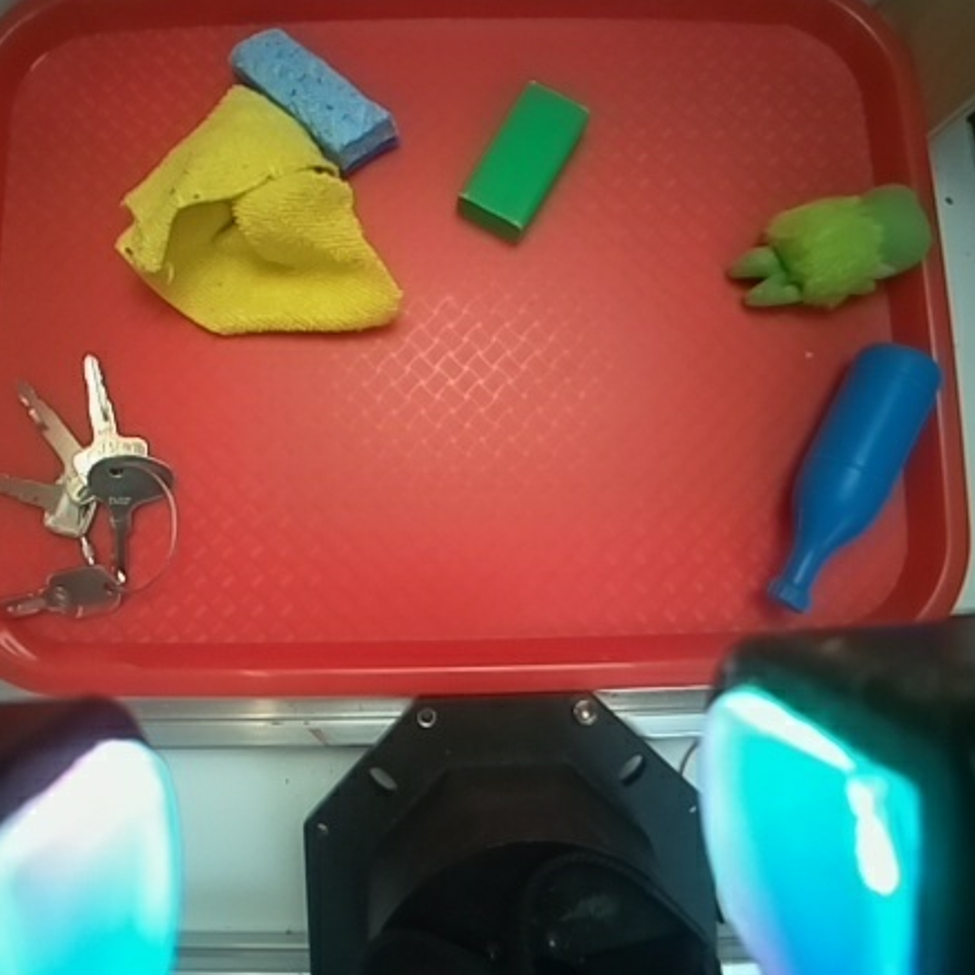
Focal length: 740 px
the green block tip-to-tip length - 6.5 cm
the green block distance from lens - 29.3 cm
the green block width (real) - 3.1 cm
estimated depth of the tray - 29.5 cm
